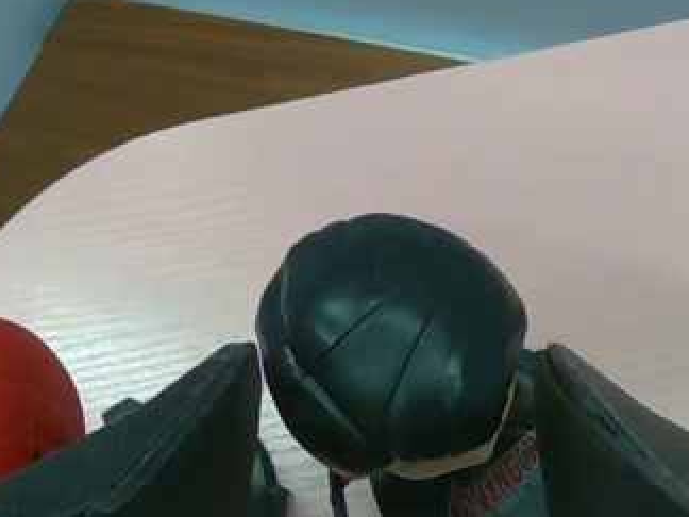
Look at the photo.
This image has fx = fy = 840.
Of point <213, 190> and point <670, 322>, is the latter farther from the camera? No.
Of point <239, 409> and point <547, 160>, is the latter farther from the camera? Yes.
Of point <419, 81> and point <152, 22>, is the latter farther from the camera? Yes.
